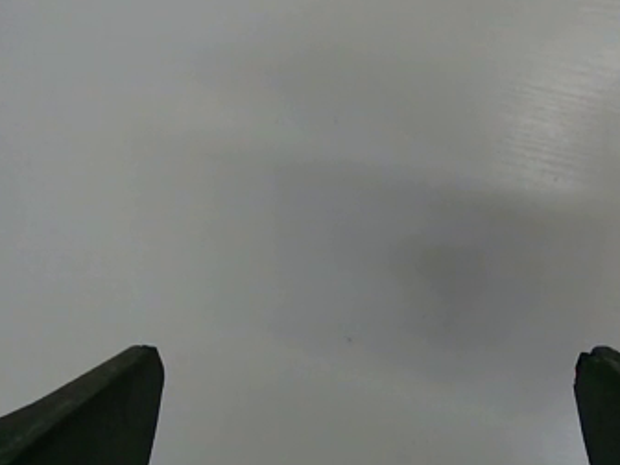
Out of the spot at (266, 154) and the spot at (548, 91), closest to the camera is the spot at (548, 91).
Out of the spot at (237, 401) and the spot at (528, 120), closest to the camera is the spot at (528, 120).
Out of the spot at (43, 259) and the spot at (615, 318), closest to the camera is the spot at (615, 318).
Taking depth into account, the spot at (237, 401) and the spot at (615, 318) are 20cm apart.
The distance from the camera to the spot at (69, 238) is 42cm.
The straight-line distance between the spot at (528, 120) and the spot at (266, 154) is 13cm.
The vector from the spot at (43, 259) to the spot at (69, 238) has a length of 2cm.
